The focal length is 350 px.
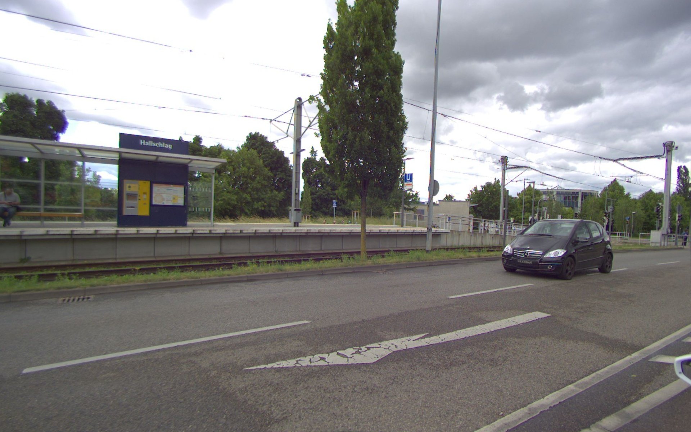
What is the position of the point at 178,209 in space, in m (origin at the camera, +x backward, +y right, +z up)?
(-15.15, -7.26, 0.38)

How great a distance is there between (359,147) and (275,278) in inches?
181

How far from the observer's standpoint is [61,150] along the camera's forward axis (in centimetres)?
1327

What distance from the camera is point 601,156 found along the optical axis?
30.2 m

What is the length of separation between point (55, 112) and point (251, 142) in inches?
702

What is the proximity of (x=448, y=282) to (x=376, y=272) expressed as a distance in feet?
6.70

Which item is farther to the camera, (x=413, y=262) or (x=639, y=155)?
(x=639, y=155)

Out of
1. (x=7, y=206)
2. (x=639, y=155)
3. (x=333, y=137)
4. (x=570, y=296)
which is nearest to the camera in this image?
(x=570, y=296)

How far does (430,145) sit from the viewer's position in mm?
13243

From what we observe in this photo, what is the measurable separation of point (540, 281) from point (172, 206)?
13901 millimetres

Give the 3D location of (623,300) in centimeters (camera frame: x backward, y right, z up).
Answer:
(-674, 525, -150)

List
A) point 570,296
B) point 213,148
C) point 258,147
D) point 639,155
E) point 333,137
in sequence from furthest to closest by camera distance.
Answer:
point 258,147 > point 213,148 > point 639,155 > point 333,137 > point 570,296

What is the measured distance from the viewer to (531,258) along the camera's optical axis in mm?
10115

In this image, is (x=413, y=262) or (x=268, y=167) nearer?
(x=413, y=262)

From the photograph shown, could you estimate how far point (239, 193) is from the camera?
37.6 metres

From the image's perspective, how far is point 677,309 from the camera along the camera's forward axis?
6245 millimetres

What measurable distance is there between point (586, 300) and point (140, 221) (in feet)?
49.8

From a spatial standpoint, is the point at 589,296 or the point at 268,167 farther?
the point at 268,167

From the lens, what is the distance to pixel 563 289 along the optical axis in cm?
771

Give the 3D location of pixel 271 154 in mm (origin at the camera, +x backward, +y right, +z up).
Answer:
(-41247, -8922, 7119)

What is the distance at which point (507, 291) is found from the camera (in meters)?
7.30

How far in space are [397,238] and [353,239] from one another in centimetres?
313

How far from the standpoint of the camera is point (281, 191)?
124ft
